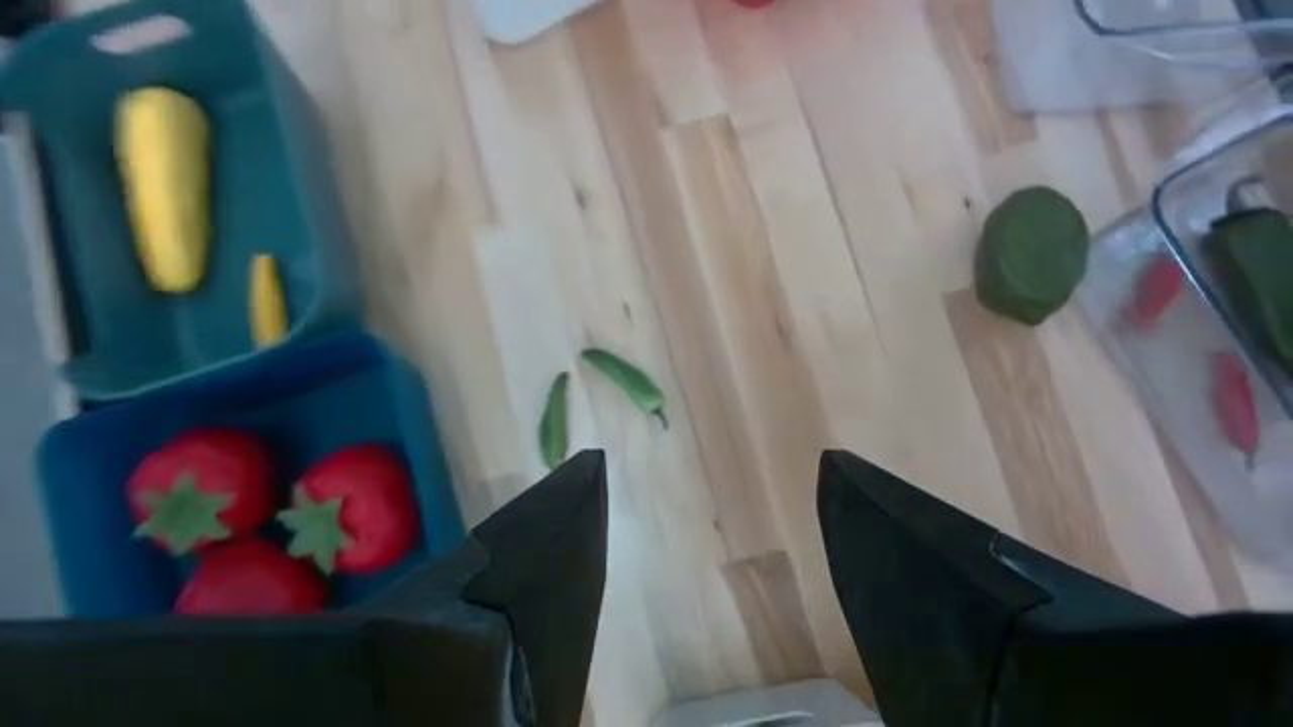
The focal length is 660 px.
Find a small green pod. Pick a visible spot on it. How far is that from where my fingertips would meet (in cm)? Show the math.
Where the fingertips would meet: pixel (714, 485), depth ≈ 11.0 cm
Small green pod: pixel (617, 370), depth ≈ 38.5 cm
Ahead = object depth - fingertip depth = 38.5 - 11.0 = 27.5 cm
Right of the fingertips ≈ -3.1 cm
Down from the fingertips ≈ -1.9 cm
Total distance = sqrt(ahead^2 + right^2 + down^2) = sqrt(27.5^2 + (-3.1)^2 + (-1.9)^2) = 27.7 cm
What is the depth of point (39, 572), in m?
0.383
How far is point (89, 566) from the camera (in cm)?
33.3
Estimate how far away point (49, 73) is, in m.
0.353
